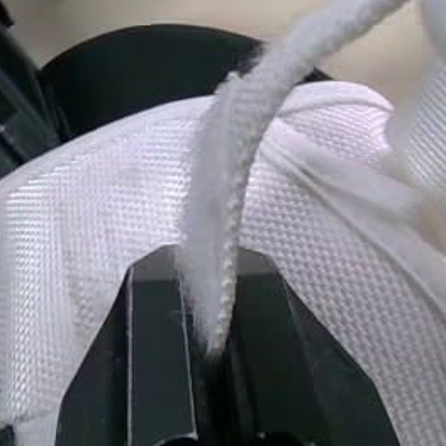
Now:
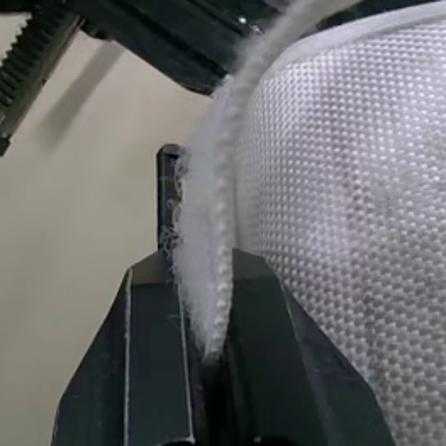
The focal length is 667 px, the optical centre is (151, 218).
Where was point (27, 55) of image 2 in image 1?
out of view
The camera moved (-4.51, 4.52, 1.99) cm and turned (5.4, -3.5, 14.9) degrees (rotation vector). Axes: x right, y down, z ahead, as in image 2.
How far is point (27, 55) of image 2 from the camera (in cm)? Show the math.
In image 1: out of view, so can't triangulate
Depth ≈ 16.1 cm
